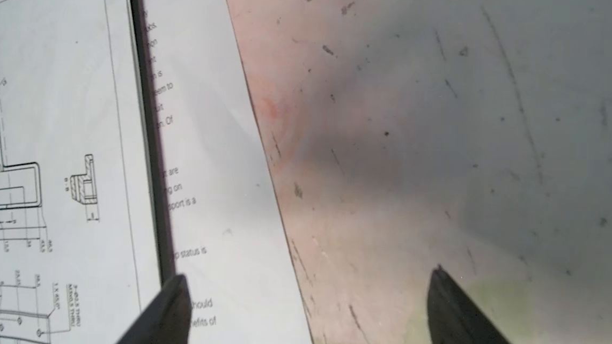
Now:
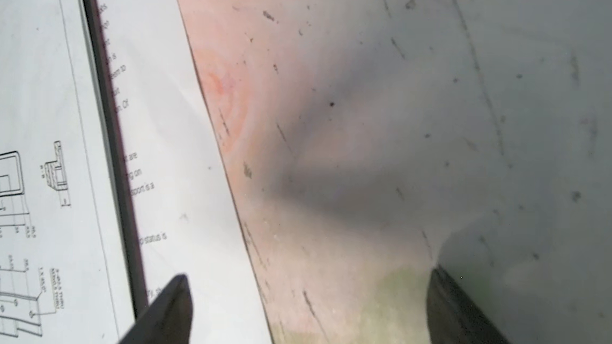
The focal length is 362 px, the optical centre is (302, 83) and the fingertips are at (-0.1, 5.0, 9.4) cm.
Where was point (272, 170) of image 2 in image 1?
[324, 191]
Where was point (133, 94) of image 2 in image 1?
[179, 111]
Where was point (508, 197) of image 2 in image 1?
[546, 222]
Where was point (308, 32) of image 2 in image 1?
[366, 68]
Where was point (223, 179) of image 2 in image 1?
[272, 198]
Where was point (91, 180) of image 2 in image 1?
[128, 195]
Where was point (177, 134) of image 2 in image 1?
[225, 152]
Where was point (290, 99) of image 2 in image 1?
[346, 127]
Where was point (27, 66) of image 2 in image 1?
[59, 77]
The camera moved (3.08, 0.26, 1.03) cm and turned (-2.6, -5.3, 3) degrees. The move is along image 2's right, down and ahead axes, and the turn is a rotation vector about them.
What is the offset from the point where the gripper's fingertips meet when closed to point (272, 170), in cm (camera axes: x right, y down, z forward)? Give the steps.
Match in image 1: (324, 191)
Lens distortion: small
Corrected for the turn = (324, 191) rotated by (2.6, 5.3, -3) degrees = (363, 172)
Disparity in x = 363 − 272 = 91 px
Pixels from centre = 363 − 302 = 61 px
Depth = (focal length × move right − pixels from centre × move ahead) / disparity = (362 × 3.08 − 61 × 1.03) / 91 = (1114.96 − 62.83) / 91 = 1052.13 / 91 = 11.6 cm
Right of the camera ≈ -0.9 cm
Down from the camera ≈ 2.6 cm
Offset = (right, down, depth) − fingertips = (-0.9, 2.6, 11.6) − (-0.1, 5.0, 9.4) = (-0.8, -2.4, 2.2) cm
Between the fingers? no
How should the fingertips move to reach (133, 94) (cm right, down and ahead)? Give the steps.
Match in image 1: (179, 111)
Lens distortion: small
Corrected for the turn = (179, 111) rotated by (2.6, 5.3, -3) degrees = (217, 99)
Disparity in x = 217 − 133 = 84 px
Pixels from centre = 217 − 302 = -85 px
Depth = (focal length × move right − pixels from centre × move ahead) / disparity = (362 × 3.08 − (-85) × 1.03) / 84 = (1114.96 − (-87.55)) / 84 = 1202.51 / 84 = 14.3 cm
Right of the camera = (x − centre x) × depth / focal length = (133 − 302) × 14.3 / 362 = -6.7 cm
Down from the camera = (y − centre y) × depth / focal length = (94 − 83) × 14.3 / 362 = 0.4 cm
Offset = (right, down, depth) − fingertips = (-6.7, 0.4, 14.3) − (-0.1, 5.0, 9.4) = (-6.6, -4.6, 4.9) cm
Between the fingers? no
